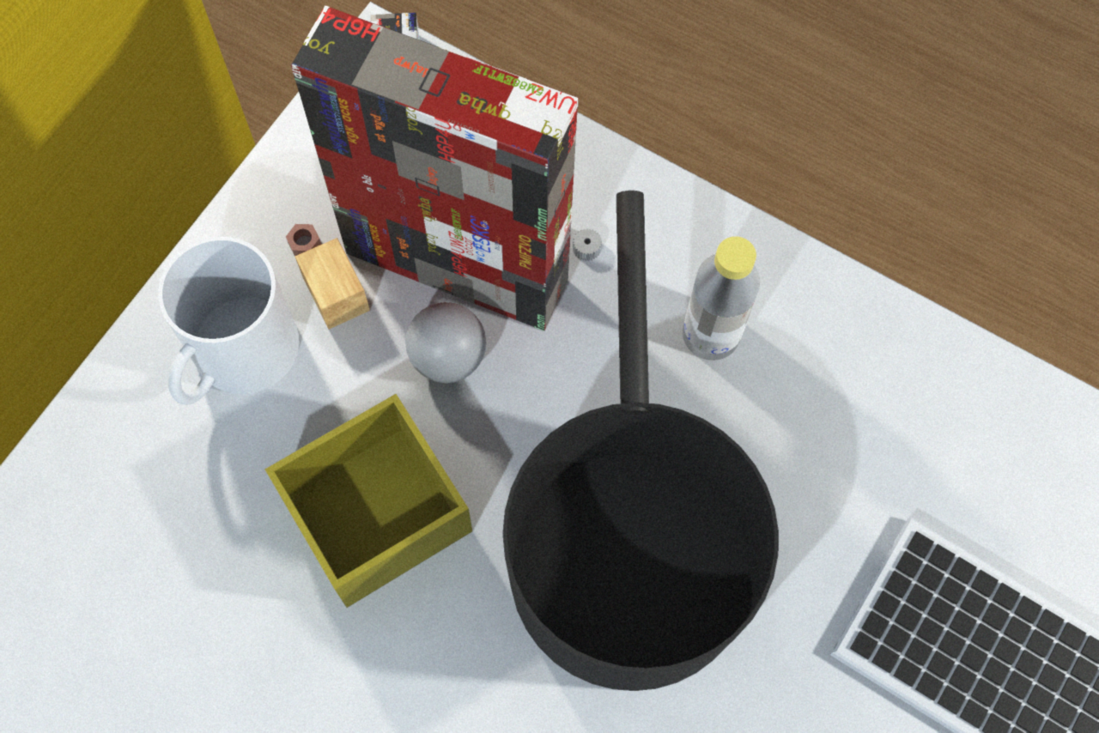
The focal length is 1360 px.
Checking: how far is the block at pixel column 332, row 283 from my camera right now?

112.7 cm or so.

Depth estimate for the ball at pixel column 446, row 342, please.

The depth is 108.7 cm.

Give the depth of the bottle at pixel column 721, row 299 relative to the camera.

Roughly 104.7 cm.

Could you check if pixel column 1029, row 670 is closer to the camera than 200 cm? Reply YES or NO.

YES

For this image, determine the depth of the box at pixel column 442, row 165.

It's 95.7 cm away.

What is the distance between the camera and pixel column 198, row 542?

Pixel column 198, row 542 sits about 109.1 cm away.

